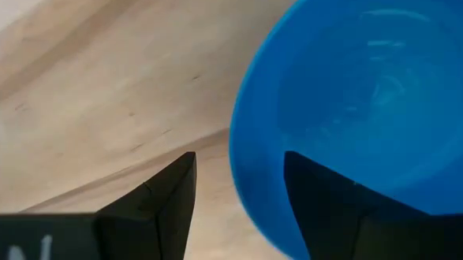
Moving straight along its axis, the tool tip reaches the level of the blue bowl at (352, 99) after 1.7 cm.
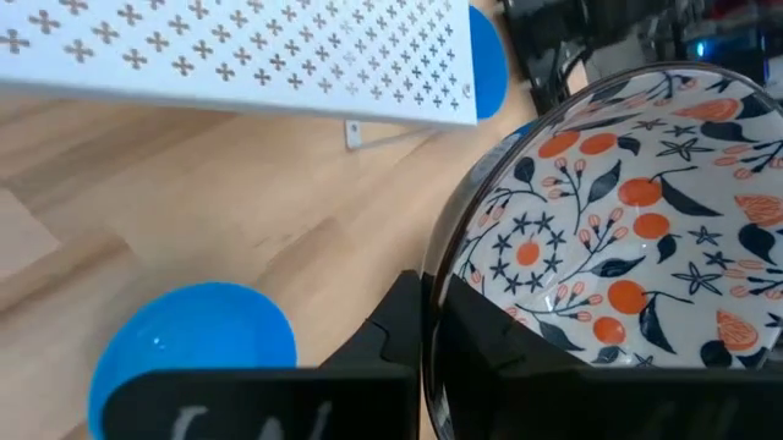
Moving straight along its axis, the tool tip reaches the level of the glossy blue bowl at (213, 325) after 14.5 cm.
